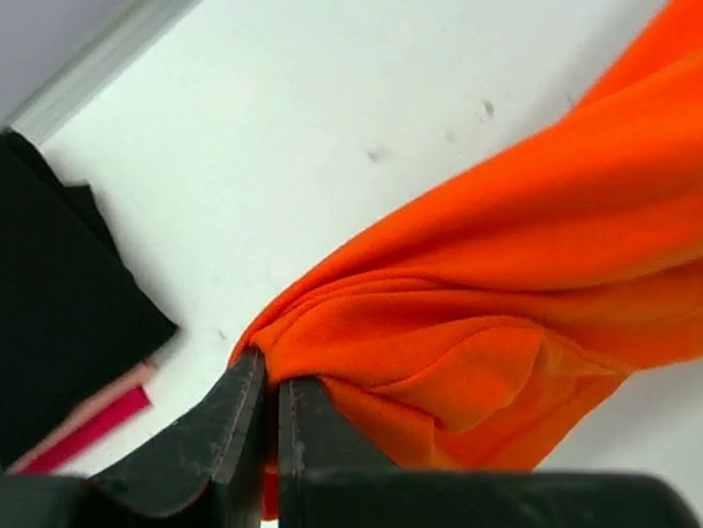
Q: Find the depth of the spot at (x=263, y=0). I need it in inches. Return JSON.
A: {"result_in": 23.9}
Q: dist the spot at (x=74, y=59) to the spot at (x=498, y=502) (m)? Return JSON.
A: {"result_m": 0.685}
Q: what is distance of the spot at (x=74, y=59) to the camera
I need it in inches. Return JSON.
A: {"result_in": 24.4}
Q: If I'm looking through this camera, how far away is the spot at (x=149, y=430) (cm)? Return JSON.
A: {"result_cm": 49.0}
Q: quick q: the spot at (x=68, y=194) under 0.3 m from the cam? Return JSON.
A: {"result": false}
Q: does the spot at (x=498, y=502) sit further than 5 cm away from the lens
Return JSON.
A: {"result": false}
